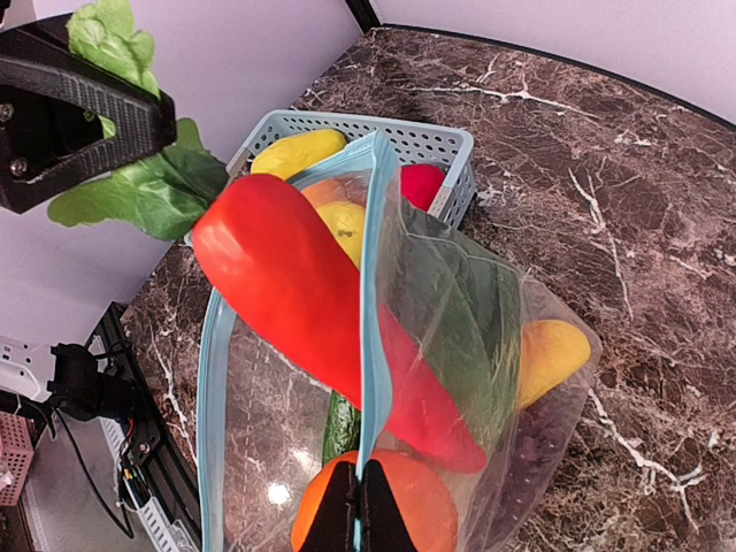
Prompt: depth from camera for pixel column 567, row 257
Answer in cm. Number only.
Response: 33.1

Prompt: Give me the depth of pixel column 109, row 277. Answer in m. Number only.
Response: 0.608

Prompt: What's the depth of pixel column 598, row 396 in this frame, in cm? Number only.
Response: 27.2

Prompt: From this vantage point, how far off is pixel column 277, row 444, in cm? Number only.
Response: 37.8

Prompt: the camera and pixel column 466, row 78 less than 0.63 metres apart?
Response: yes

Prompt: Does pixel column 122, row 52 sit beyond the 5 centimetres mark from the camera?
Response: yes

